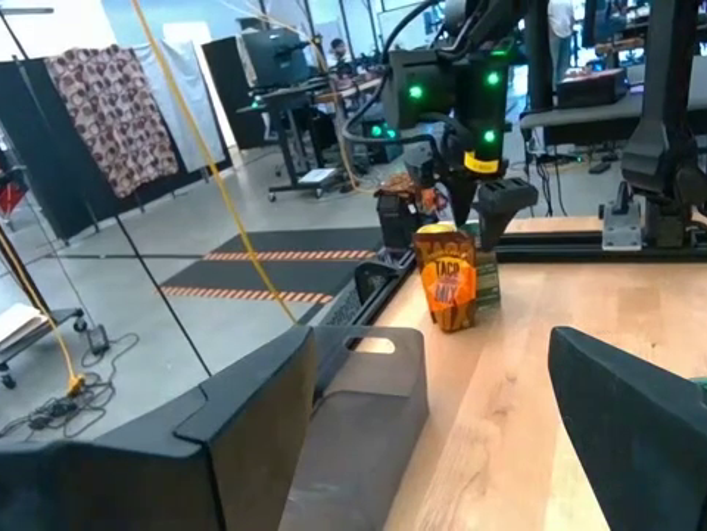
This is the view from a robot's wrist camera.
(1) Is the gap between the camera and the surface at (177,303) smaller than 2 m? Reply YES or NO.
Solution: NO
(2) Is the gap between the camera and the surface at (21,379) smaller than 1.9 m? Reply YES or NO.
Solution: NO
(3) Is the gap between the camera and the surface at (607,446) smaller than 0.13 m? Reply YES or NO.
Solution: YES
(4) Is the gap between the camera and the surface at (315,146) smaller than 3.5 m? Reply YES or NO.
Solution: NO
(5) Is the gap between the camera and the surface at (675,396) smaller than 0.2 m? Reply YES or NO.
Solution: YES
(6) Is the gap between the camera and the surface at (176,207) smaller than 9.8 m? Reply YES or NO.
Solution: YES
